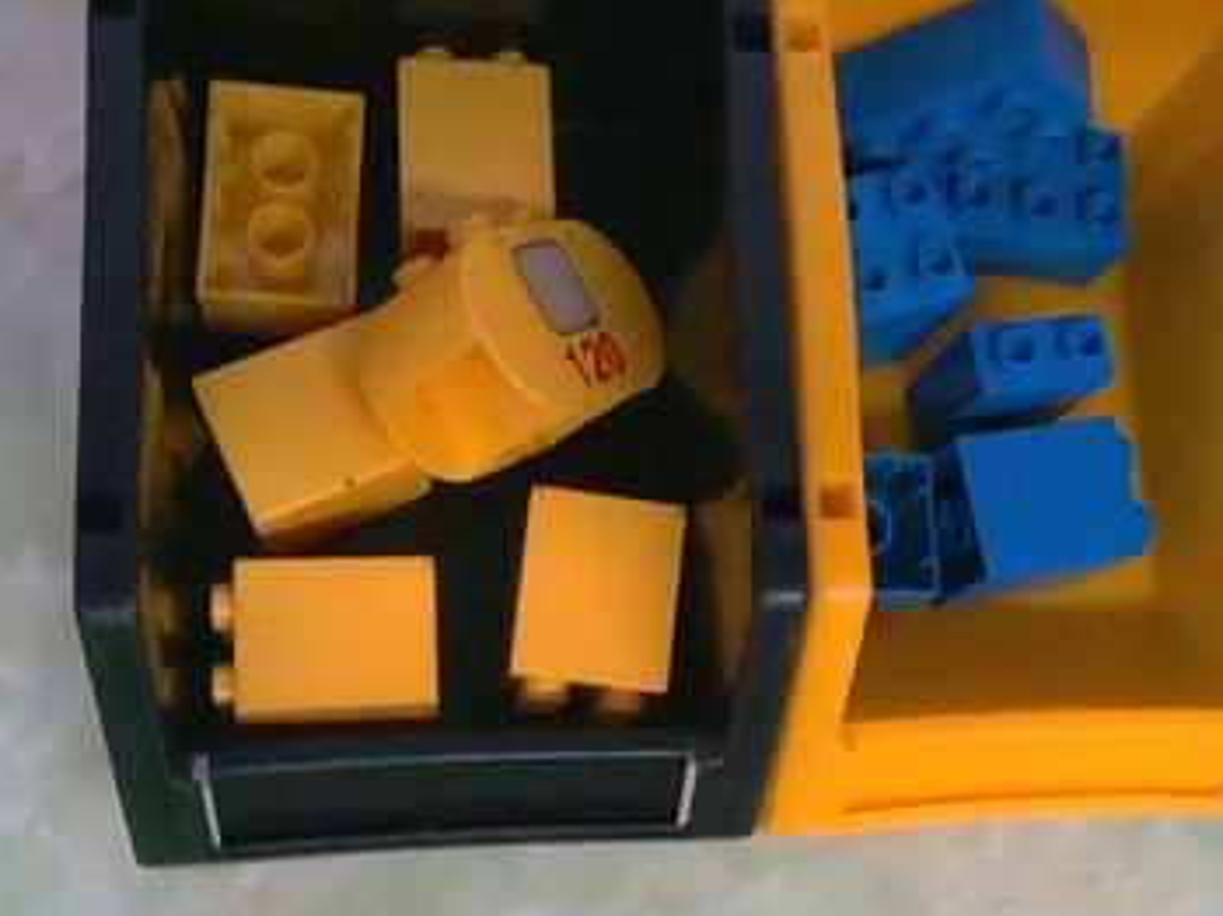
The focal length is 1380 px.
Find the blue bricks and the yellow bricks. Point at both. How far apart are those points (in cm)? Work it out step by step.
Blue bricks: at (1043, 498), depth ≈ 29.5 cm
Yellow bricks: at (333, 634), depth ≈ 26.5 cm
Difference across the image ≈ 14.9 cm
Depth difference = 29.5 - 26.5 = 3.0 cm
Distance = √(difference across the image² + depth difference²) = √(14.9² + 3.0²) = 15.2 cm
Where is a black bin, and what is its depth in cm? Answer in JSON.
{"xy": [438, 798], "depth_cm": 26.0}
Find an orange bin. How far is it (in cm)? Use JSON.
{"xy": [1057, 767], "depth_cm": 28.2}
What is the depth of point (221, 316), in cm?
28.5
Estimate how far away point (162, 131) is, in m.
0.24
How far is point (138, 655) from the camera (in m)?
0.22
